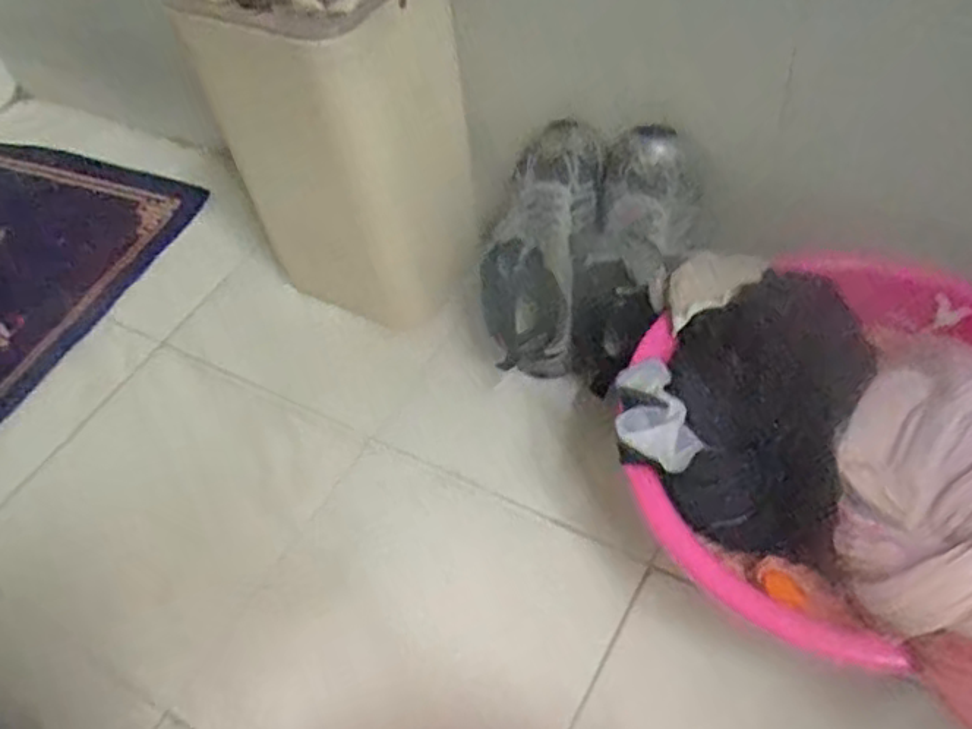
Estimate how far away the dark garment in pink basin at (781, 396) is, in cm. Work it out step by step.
Edge pixels: (768, 268), (767, 554)
Real size: about 22.8 cm
Apparent size = sqrt((768 - 767)^2 + (554 - 268)^2) = 286 px
Focal length: about 840 px
Distance from the camera = focal length * real size / apparent size = 840 * 22.8 / 286 = 67.0 cm
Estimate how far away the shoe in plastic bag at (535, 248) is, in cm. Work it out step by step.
Edge pixels: (562, 118), (514, 368)
Real size: about 24.9 cm
Apparent size = sqrt((562 - 514)^2 + (368 - 118)^2) = 255 px
Distance from the camera = focal length * real size / apparent size = 840 * 24.9 / 255 = 82.0 cm
